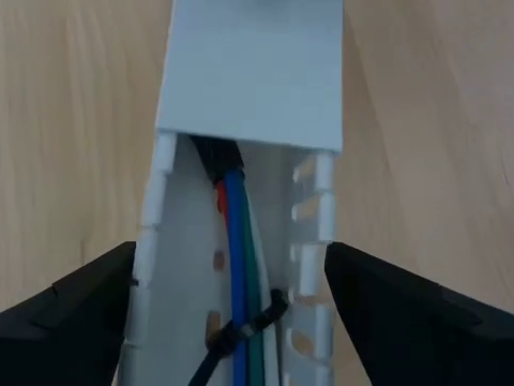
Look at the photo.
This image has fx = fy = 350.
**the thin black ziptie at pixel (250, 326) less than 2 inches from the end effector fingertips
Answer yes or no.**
yes

